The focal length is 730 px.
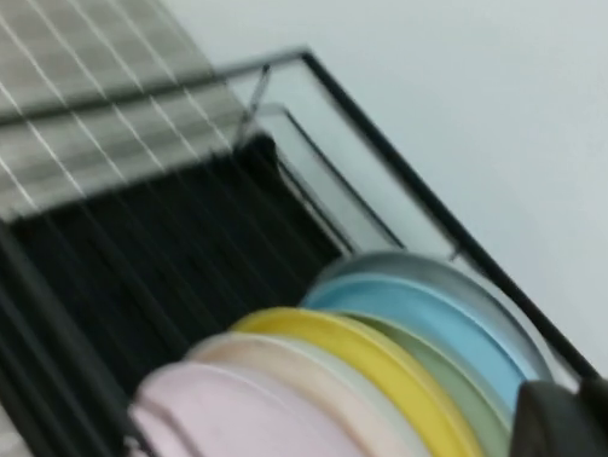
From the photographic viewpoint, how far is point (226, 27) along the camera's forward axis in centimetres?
68.4

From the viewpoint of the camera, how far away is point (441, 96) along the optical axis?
52.6 cm

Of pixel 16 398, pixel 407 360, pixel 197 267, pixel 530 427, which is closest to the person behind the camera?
pixel 530 427

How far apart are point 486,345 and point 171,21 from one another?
514mm

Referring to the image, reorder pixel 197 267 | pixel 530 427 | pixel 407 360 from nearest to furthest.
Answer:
pixel 530 427, pixel 407 360, pixel 197 267

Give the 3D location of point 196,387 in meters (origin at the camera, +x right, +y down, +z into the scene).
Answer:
(-0.052, 0.077, 0.352)

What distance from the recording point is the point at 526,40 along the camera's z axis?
0.464 m

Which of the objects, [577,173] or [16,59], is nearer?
[577,173]

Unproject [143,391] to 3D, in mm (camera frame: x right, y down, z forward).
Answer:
(-82, 83, 371)

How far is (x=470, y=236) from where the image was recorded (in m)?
0.539

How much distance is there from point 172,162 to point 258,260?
0.403 feet

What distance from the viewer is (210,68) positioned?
28.48 inches

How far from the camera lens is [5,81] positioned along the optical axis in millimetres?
601

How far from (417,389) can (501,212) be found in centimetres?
22.6

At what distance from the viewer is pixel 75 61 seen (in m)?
0.650

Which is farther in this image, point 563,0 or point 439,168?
point 439,168

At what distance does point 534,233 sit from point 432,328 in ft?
0.561

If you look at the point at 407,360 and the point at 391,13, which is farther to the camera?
the point at 391,13

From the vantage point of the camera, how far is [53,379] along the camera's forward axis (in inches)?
17.27

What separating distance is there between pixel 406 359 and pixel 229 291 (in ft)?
0.758

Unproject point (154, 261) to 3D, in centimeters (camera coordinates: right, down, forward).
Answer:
(-11.0, 2.4, 53.4)

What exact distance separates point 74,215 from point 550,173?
331mm

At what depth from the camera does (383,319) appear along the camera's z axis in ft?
1.204
